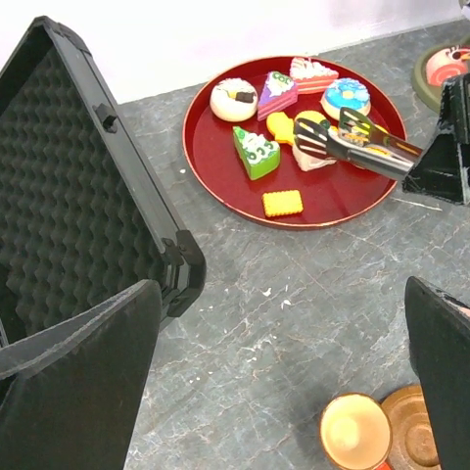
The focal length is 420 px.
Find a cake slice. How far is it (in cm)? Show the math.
Position in the image: (278, 97)
Endpoints: (262, 93), (292, 103)
Apparent size = sqrt((292 - 262)**2 + (103 - 93)**2) = 32 px
Physical size ~ 4.6 cm
Depth = focal length * physical size / apparent size = 420 * 4.6 / 32 = 60.4 cm
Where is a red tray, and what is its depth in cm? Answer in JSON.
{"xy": [342, 190], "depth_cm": 55.4}
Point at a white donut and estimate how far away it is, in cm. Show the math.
Position in the image: (232, 110)
Endpoints: (211, 100), (258, 100)
Apparent size = 258 - 211 = 47 px
Physical size ~ 6.5 cm
Depth = focal length * physical size / apparent size = 420 * 6.5 / 47 = 58.1 cm
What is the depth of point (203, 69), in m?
0.65
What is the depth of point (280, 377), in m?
0.44
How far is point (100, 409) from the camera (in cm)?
10.0
